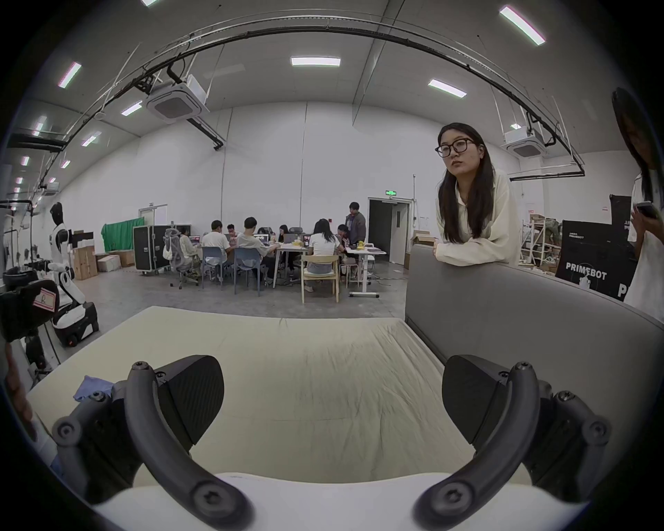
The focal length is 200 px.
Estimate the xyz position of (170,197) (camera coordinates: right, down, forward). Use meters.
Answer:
(-5.693, -2.413, 5.121)

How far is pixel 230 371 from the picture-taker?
27.01 inches

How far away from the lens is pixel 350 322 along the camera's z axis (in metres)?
1.238

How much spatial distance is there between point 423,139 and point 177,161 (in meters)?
8.777

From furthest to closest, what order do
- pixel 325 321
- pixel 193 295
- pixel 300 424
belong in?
pixel 193 295
pixel 325 321
pixel 300 424

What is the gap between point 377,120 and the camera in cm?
530.7

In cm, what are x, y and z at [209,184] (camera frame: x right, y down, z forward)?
(-399.2, -265.3, 524.1)

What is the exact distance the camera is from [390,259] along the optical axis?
7.133m

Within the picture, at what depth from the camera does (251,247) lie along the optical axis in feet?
9.451

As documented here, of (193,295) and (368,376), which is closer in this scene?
(368,376)

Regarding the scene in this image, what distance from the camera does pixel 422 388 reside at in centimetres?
62.3

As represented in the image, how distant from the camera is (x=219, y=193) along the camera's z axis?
5.340 meters

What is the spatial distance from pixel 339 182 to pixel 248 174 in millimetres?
2822

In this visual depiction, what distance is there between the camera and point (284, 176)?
5453 millimetres

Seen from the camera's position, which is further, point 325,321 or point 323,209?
point 323,209

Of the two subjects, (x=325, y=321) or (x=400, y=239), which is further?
(x=400, y=239)

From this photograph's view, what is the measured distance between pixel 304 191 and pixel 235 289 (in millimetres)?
3712

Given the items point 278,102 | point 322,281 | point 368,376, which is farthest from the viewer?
point 278,102

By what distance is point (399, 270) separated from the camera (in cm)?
565.8

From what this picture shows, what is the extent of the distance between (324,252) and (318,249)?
0.088 m

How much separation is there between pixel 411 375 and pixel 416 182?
6.581 metres

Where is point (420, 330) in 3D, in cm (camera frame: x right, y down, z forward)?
(51.4, 37.2, 102.8)

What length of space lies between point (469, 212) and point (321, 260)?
225.0cm
